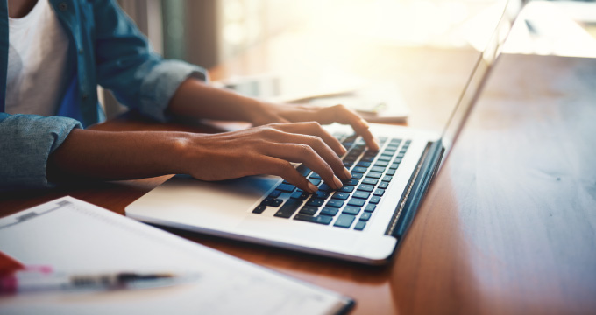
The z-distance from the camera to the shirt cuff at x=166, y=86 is 101.3 centimetres.
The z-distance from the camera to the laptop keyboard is 70.4 centimetres.
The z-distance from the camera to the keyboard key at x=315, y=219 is 65.5 centimetres.
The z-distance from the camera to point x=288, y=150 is 73.4 centimetres.
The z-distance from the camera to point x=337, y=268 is 61.0 centimetres.
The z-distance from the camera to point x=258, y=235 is 63.3 centimetres.
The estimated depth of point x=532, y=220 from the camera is 69.7 centimetres.
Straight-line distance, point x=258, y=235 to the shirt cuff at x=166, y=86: 45.0 centimetres.
